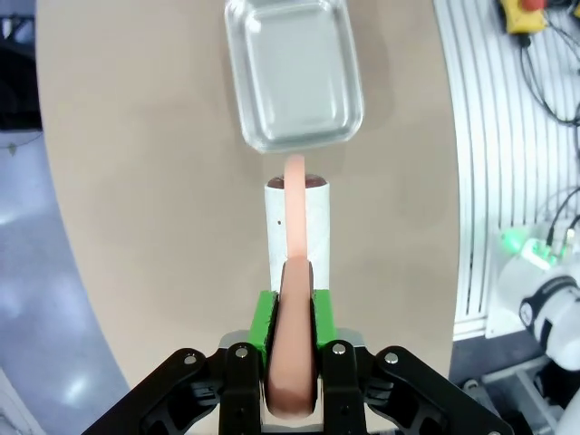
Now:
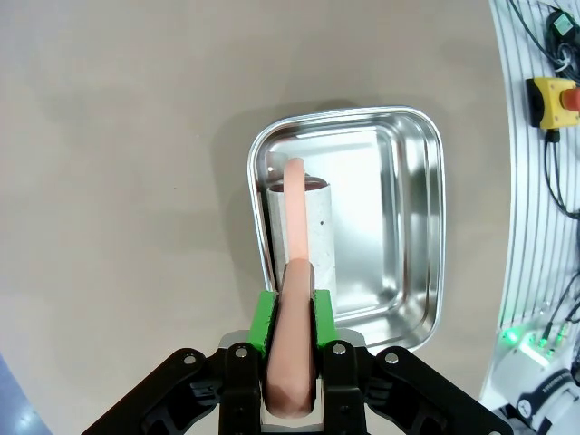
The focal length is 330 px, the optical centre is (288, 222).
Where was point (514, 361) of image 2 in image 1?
[517, 268]
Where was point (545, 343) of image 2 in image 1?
[549, 250]
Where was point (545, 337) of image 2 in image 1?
[548, 245]
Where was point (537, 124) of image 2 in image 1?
[505, 30]
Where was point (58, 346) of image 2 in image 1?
[103, 175]
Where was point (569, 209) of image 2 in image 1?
[561, 117]
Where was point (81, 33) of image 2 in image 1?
out of view
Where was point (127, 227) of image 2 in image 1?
[163, 75]
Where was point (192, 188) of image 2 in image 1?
[203, 48]
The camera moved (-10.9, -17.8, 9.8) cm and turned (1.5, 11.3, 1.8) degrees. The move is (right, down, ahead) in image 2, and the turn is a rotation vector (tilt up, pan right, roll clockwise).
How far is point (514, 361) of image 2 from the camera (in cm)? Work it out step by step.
In image 1: (517, 268)
Lens distortion: too large to triangulate
Depth by eye ≈ 48.7 cm
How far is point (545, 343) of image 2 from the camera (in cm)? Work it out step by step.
In image 1: (549, 250)
Lens distortion: too large to triangulate
Depth by eye ≈ 46.2 cm
